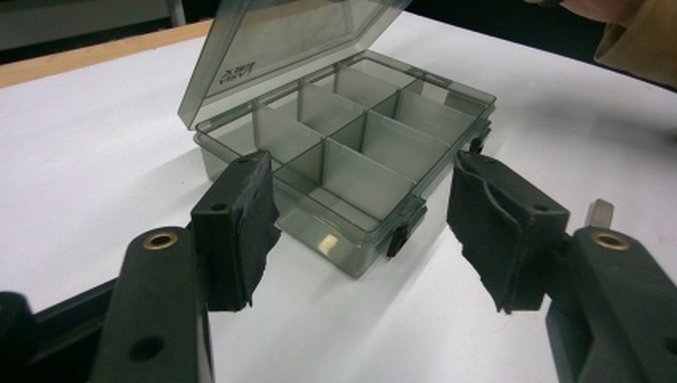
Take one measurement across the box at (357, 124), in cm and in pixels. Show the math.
Real span ≈ 14.6 cm
Edge pixels: (215, 20), (437, 182)
Apparent span = sqrt((437 - 215)^2 + (182 - 20)^2) = 275 px
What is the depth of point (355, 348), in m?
0.161
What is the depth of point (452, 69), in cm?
43.0
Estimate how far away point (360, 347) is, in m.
0.162
